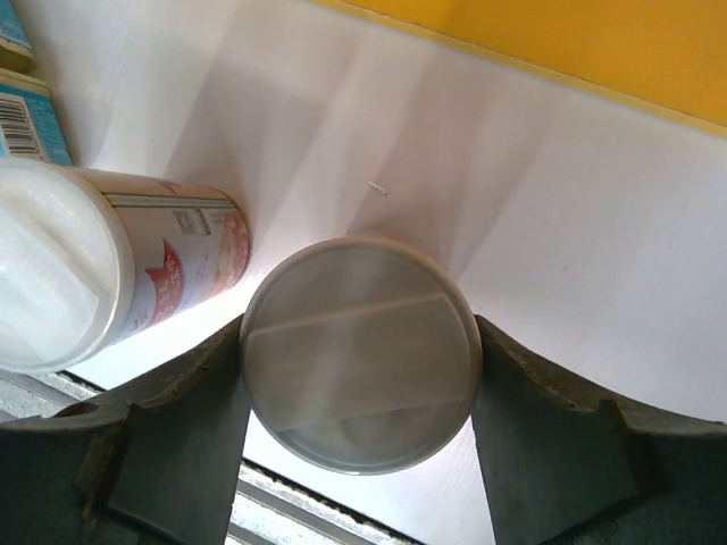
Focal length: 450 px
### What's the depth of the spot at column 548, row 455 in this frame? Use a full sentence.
The spot at column 548, row 455 lies at roughly 8.3 cm from the camera.

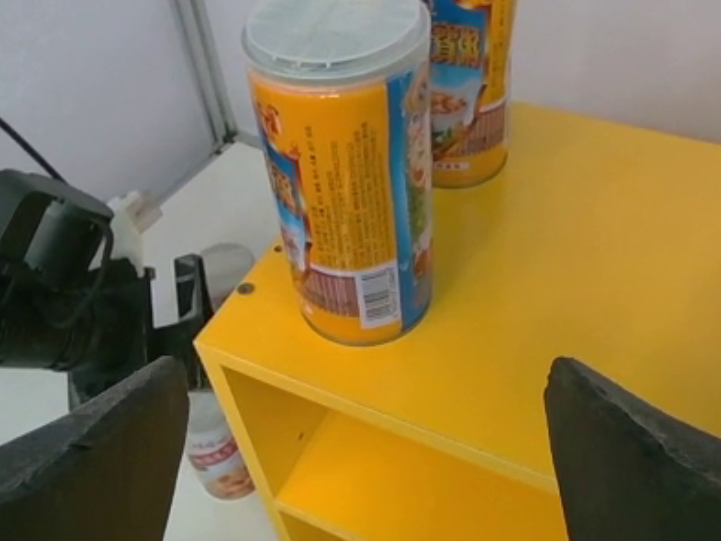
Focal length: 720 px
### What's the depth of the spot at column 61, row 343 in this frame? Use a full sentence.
The spot at column 61, row 343 lies at roughly 46.4 cm from the camera.

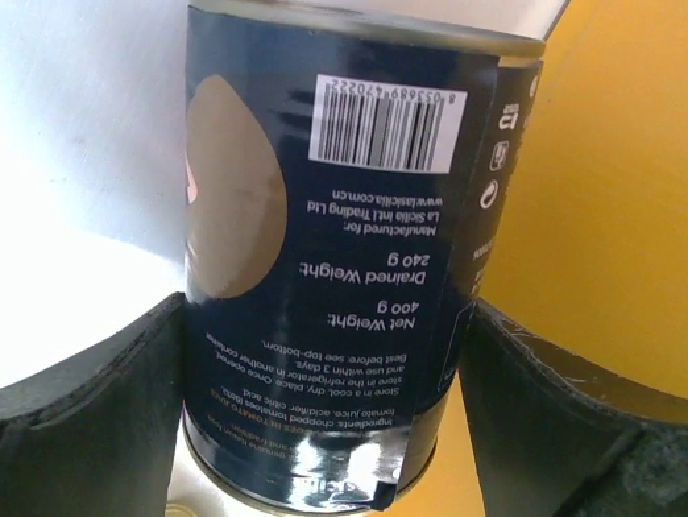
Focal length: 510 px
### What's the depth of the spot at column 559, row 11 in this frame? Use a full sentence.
The spot at column 559, row 11 lies at roughly 17.0 cm from the camera.

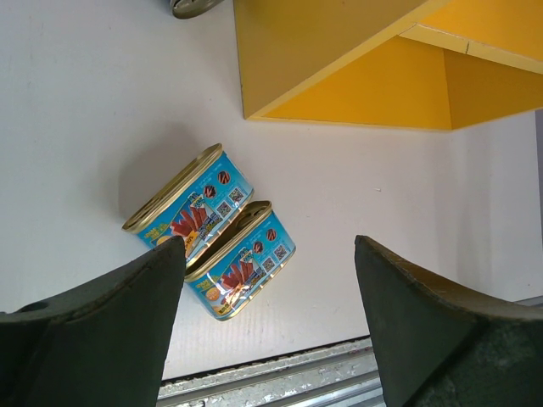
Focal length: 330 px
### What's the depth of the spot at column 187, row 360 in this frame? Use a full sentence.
The spot at column 187, row 360 lies at roughly 29.1 cm from the camera.

